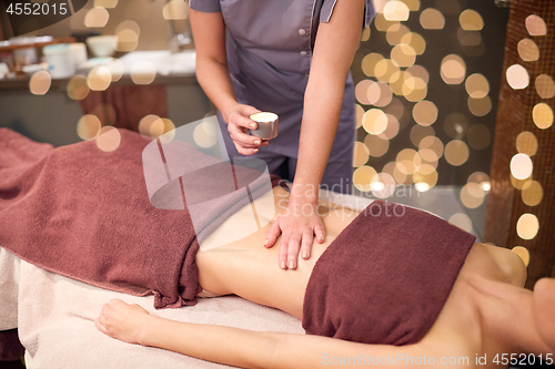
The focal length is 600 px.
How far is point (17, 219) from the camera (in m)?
1.11
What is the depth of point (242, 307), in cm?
101.1
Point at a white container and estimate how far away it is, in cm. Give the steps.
Position in the image: (59, 60)
Endpoints: (52, 44), (67, 77)
Span in pixels = √((67 − 52)² + (77 − 44)²) = 36 px
Actual span ≈ 10.0 cm
Depth = focal length × actual span / span in pixels = 600 × 10.0 / 36 = 166.7 cm
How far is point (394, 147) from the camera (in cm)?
195.0
